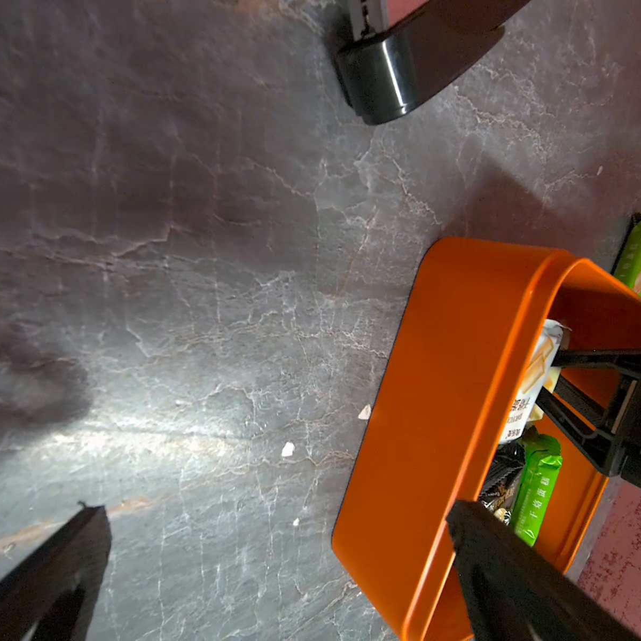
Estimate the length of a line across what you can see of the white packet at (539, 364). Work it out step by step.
True span ≈ 7.1 cm
Edge pixels: (509, 441), (556, 322)
Apparent span = √((556 − 509)² + (441 − 322)²) = 128 px
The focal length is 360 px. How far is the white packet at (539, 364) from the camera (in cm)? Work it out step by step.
Depth = focal length × true span ÷ apparent span = 360 × 7.1 ÷ 128 = 20.0 cm
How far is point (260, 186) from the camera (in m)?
0.13
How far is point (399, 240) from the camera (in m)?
0.17
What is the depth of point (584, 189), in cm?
25.3
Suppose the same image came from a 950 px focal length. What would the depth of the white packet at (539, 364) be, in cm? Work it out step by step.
Depth = focal length × true span ÷ apparent span = 950 × 7.1 ÷ 128 = 52.7 cm
